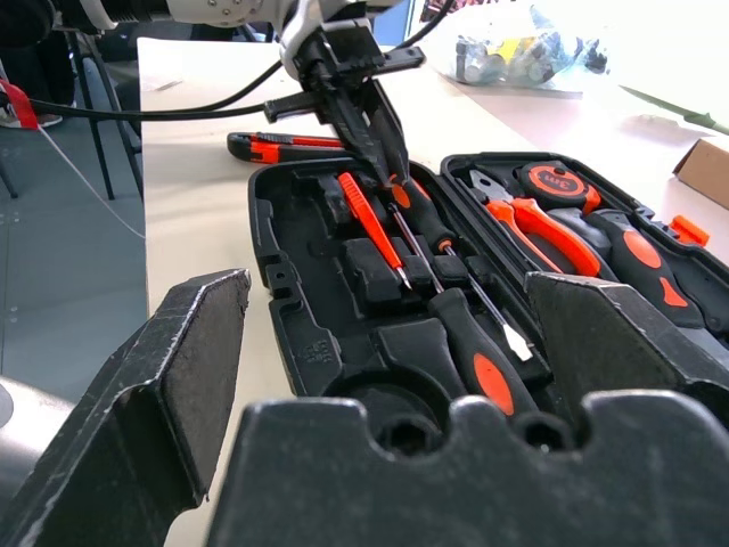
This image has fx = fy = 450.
the surface at (153, 109) minus the surface at (65, 403) depth	58 millimeters
the surface at (685, 358) distance from viewpoint	61 millimeters
range the surface at (559, 172) to the slim orange tester screwdriver seen at (371, 222)	199 millimeters
the surface at (350, 390) depth from viewpoint	203 millimeters
distance from camera to the slim orange tester screwdriver seen at (371, 222)	284 millimeters
the surface at (489, 332) depth	243 millimeters
the surface at (559, 172) observed depth	383 millimeters
the surface at (501, 308) depth value	259 millimeters
